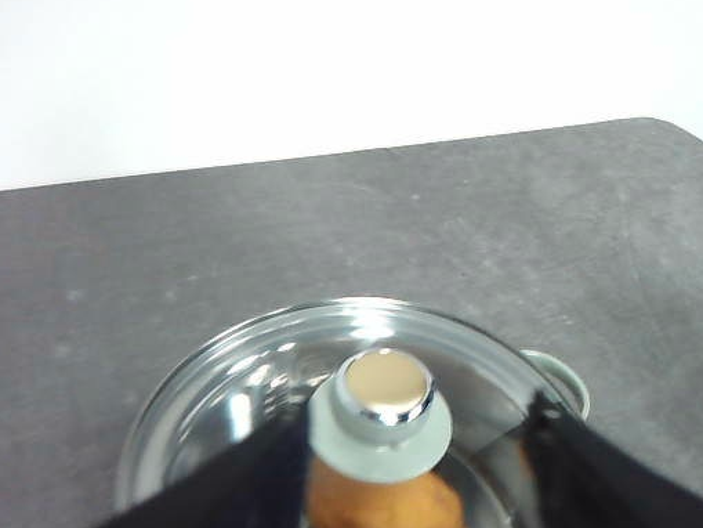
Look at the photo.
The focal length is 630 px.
**Should the arm shift up or down, in the image from its camera, to be aimed at the orange-brown potato seen at 401,527?**
down

**what depth is the shiny pot bowl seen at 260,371 at
Use centimeters.**
37.8

**What advance is still needed to bring the fingertips level with the orange-brown potato seen at 401,527 (centimeters)?**
15.6

**Compute the lateral displacement of the shiny pot bowl from the center of the fingertips. Use centimeters. Use signs: + is left.**
9.6

